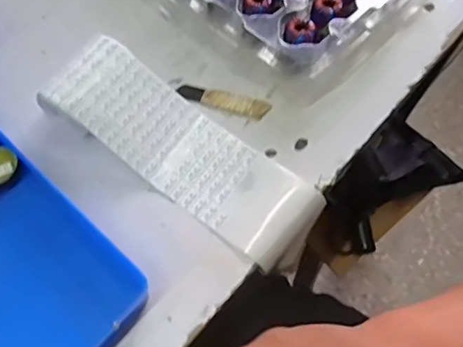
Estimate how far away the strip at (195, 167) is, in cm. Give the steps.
Endpoints: (66, 66), (296, 236)
Physical size ≈ 26.7 cm
Size in the image = √((296 − 66)² + (236 − 66)²) = 286 px
Focal length ≈ 470 px
Distance = focal length × physical size / size in the image = 470 × 26.7 / 286 = 43.9 cm
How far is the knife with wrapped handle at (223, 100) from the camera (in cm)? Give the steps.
Endpoints: (175, 90), (269, 111)
Physical size ≈ 9.8 cm
Size in the image = √((269 − 175)² + (111 − 90)²) = 96 px
Distance = focal length × physical size / size in the image = 470 × 9.8 / 96 = 48.0 cm
